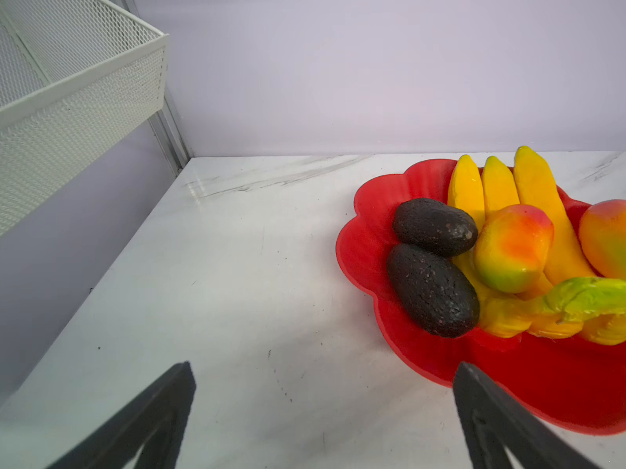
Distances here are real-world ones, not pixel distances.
Operator: Tell me the distance between the spot at [414, 80] and the spot at [548, 97].
Robot: 0.205 meters
Operator: Tell me the distance between the spot at [615, 79] and the spot at [101, 45].
Robot: 0.625 meters
Operator: Tell me the distance between the spot at [398, 116] and the spot at [281, 131].
Robot: 0.198 meters
